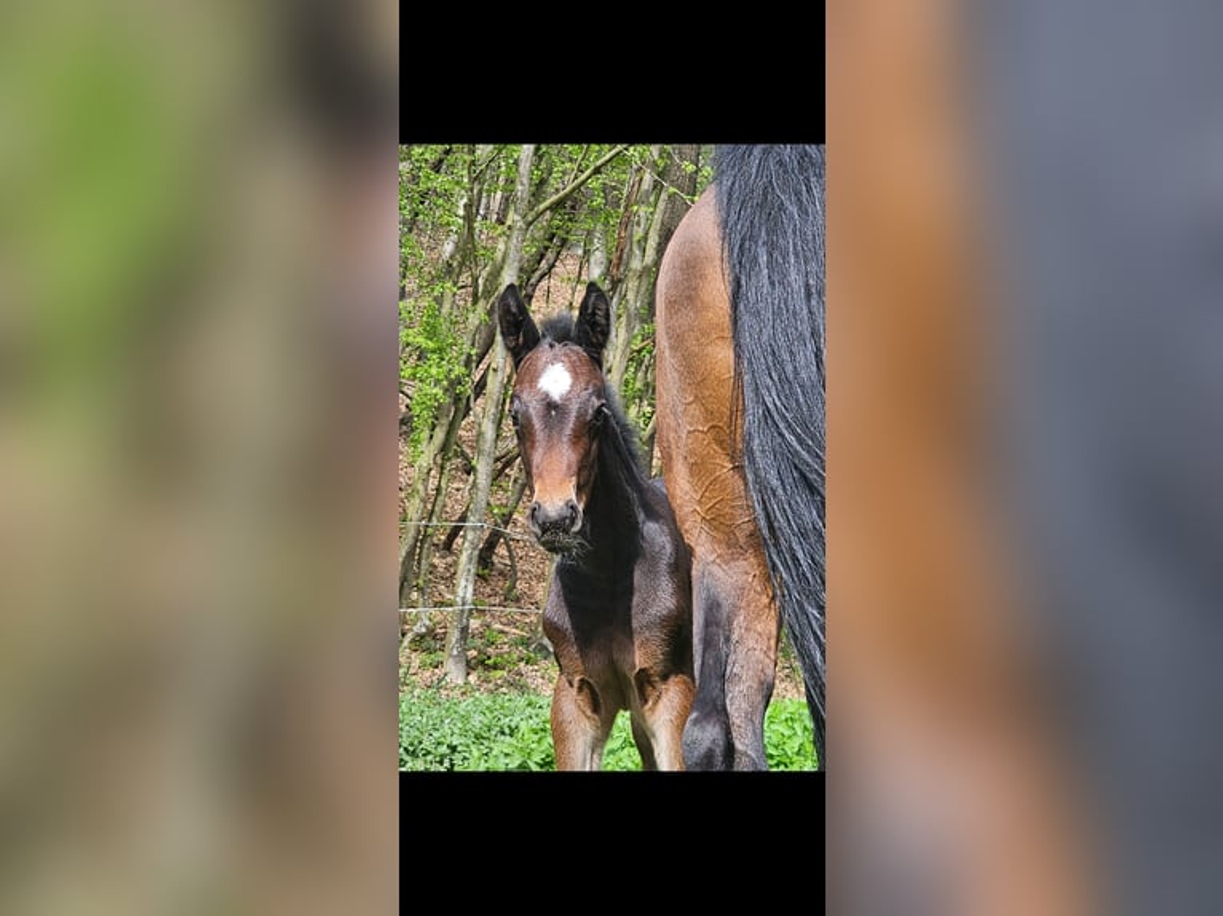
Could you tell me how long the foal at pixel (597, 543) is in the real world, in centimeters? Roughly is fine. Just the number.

105

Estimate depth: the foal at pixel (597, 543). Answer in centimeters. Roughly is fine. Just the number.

395

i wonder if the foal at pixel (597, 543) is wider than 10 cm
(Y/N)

Y

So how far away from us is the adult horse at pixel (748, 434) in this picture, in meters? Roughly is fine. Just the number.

3.59

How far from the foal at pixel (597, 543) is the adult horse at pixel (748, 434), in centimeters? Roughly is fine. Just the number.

51

